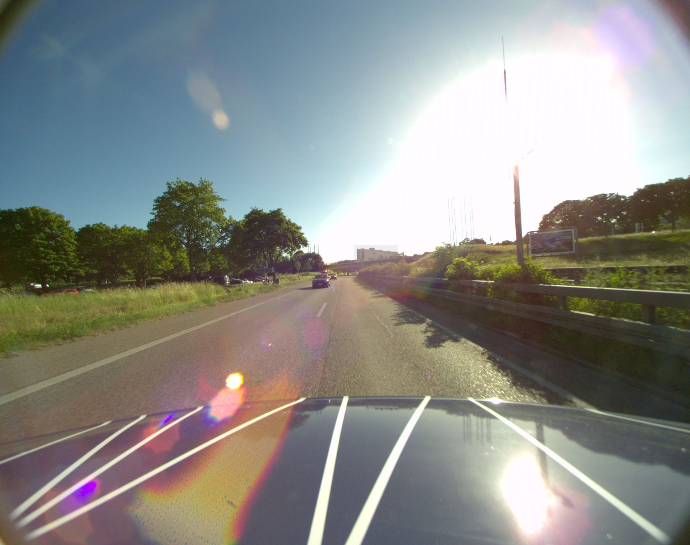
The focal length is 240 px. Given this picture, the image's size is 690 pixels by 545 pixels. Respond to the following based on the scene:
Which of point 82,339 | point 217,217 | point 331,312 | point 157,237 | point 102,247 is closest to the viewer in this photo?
point 82,339

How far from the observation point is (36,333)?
23.6ft

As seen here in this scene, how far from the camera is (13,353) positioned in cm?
539

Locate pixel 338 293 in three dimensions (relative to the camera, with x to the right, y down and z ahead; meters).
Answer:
(-0.61, 1.45, 19.55)

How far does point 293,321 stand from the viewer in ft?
28.3

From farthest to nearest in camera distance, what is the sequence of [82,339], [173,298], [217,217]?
[217,217] → [173,298] → [82,339]

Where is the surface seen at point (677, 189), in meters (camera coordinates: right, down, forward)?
(67.33, -17.48, 49.29)

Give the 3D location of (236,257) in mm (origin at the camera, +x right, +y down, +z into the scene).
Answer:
(-17991, -2946, 39654)

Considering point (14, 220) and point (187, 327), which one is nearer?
point (187, 327)

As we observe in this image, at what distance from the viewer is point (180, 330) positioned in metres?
7.81

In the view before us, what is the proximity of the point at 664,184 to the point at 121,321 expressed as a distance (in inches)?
3580

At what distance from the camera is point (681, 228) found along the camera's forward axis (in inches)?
2053

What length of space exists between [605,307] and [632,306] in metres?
0.33

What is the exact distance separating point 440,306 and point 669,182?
7931 centimetres

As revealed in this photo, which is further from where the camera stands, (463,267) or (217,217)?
(217,217)

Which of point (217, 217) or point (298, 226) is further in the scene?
point (298, 226)

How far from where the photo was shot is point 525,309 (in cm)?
539

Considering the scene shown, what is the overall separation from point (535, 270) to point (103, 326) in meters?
12.9

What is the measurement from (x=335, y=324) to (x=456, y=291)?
15.0ft

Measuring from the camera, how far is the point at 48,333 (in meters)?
6.73

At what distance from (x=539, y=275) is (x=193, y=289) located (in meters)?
19.1

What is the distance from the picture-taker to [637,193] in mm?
55328

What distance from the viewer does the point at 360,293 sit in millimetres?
18448
